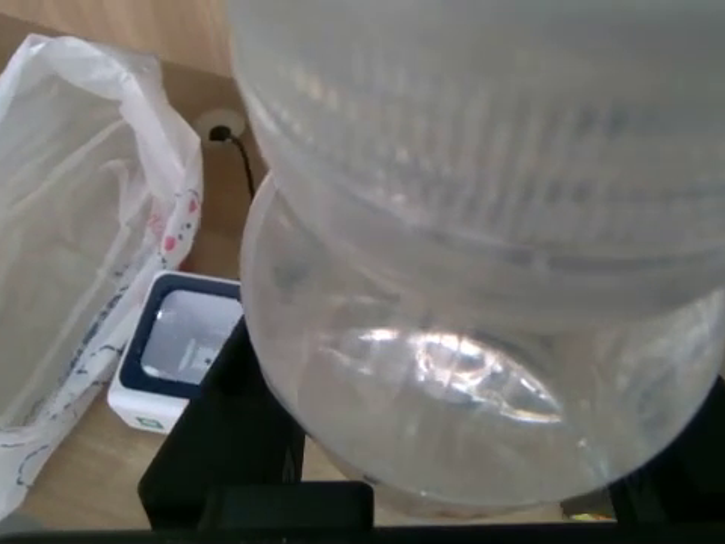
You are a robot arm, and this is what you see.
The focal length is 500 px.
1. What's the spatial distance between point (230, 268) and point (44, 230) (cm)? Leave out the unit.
18.1
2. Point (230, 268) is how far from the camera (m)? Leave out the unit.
0.481
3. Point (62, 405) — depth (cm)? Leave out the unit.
36.5
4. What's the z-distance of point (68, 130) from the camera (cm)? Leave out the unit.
47.8
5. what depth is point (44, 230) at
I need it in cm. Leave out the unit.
48.9
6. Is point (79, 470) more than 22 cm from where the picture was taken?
Yep.
